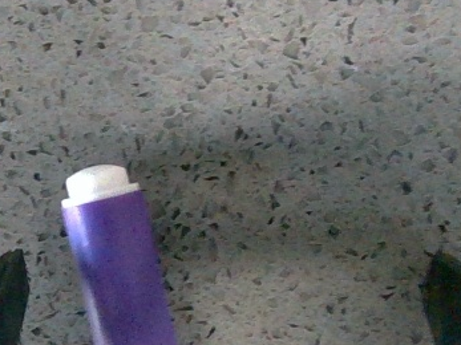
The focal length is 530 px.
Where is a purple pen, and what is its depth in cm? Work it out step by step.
Pixel: (106, 211)
Edges: (91, 332), (169, 315)
Apparent size = √((169 - 91)² + (332 - 315)²) = 80 px
True size ≈ 1.5 cm
Depth = focal length · true size / apparent size = 530 · 1.5 / 80 = 9.9 cm
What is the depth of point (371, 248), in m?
0.11
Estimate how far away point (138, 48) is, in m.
0.11
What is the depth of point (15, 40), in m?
0.12
